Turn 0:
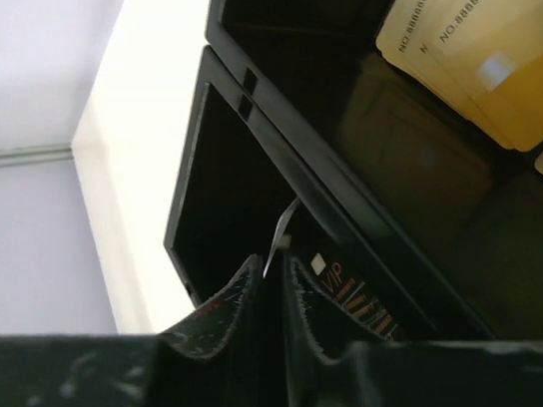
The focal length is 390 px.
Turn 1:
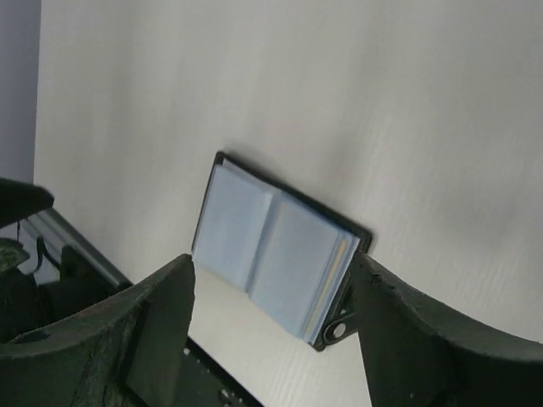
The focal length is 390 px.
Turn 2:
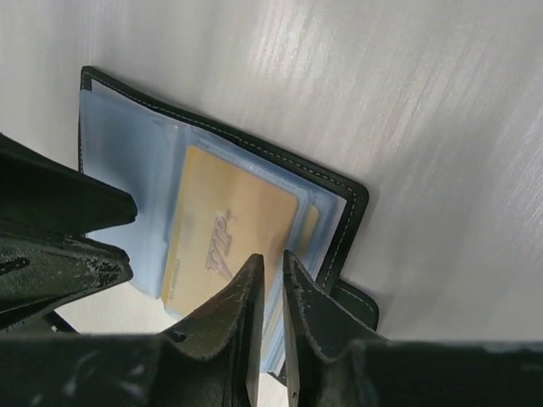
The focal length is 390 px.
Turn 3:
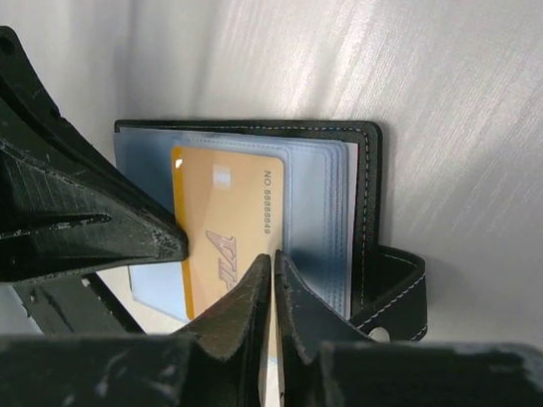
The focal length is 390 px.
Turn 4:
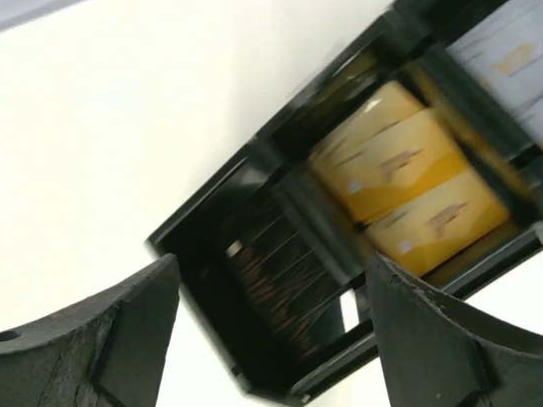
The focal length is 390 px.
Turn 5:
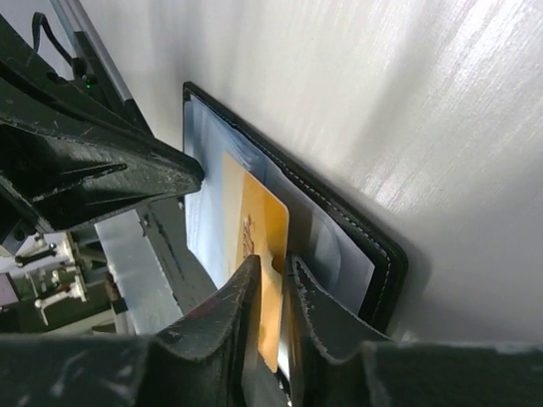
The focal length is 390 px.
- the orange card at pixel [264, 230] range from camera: 0.150 meters
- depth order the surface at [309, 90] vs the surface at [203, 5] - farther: the surface at [203, 5]
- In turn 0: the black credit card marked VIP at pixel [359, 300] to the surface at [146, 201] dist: 0.364 meters
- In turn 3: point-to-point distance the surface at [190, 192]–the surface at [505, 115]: 0.123 meters
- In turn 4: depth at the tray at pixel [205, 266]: 0.333 meters
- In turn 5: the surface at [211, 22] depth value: 0.170 meters
